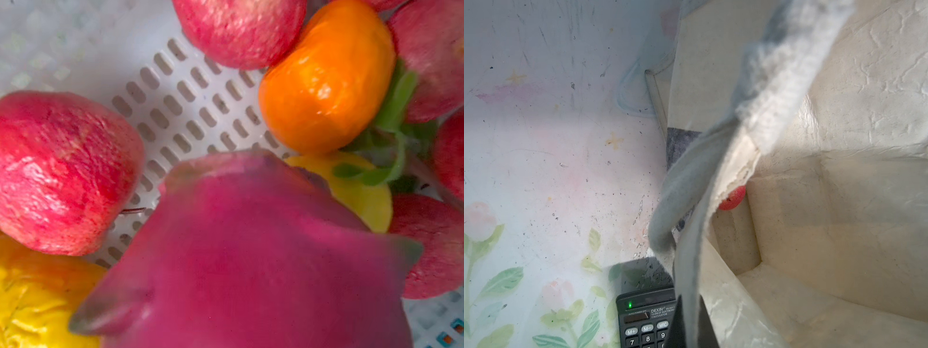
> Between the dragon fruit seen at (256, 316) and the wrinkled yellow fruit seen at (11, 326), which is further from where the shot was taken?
The wrinkled yellow fruit.
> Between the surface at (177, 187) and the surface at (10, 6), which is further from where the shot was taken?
The surface at (10, 6).
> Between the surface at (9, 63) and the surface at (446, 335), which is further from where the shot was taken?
The surface at (446, 335).
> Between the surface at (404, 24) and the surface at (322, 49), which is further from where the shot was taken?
The surface at (404, 24).
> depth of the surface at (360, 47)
12.2 centimetres.
